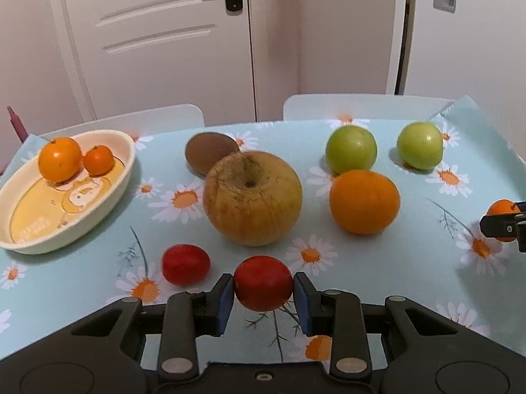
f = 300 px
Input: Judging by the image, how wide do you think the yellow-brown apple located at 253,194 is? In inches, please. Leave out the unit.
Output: 3
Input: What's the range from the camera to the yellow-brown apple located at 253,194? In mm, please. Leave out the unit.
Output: 195
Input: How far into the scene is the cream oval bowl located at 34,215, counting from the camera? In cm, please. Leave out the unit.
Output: 26
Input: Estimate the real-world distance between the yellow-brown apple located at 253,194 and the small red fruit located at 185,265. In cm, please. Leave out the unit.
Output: 7
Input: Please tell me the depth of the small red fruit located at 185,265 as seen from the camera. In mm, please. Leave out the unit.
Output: 197
